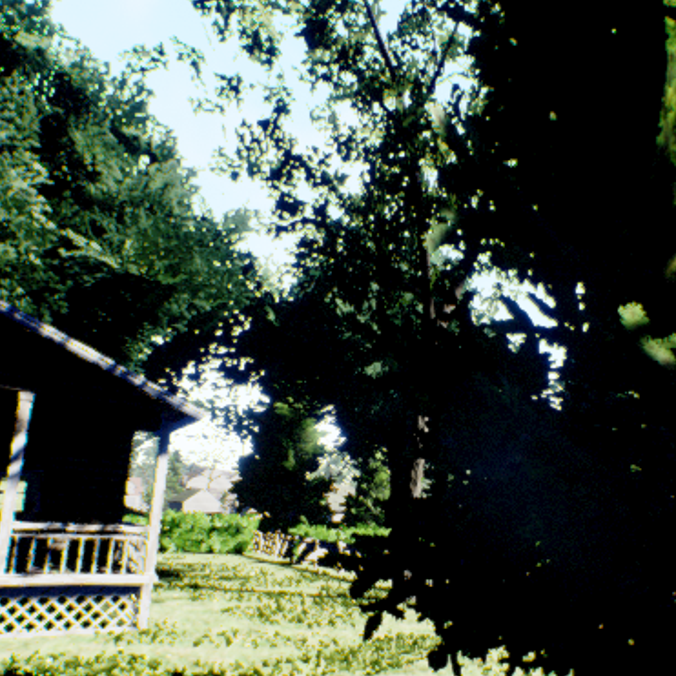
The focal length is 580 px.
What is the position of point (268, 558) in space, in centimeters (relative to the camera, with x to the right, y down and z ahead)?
(-370, 1229, 3161)

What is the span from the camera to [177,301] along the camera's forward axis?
3248 cm

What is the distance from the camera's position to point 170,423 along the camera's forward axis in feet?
42.6

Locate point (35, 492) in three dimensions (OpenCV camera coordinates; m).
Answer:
(-11.85, 6.43, 24.79)

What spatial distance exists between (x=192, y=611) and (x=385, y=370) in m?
27.3

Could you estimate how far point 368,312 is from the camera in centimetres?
4251

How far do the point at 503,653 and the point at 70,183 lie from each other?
32.5m

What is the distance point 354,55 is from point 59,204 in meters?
22.2

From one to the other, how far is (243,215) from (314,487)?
1197 inches

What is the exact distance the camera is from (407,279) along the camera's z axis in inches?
814

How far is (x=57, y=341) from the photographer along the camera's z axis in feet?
39.3

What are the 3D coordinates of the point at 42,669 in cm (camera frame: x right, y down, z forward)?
(-426, 490, 862)

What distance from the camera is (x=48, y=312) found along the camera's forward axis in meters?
27.6

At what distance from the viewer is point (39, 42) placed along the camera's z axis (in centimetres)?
3357

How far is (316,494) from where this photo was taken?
219 ft

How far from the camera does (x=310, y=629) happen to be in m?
12.2

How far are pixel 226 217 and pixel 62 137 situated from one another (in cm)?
2303

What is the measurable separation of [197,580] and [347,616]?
8607 millimetres
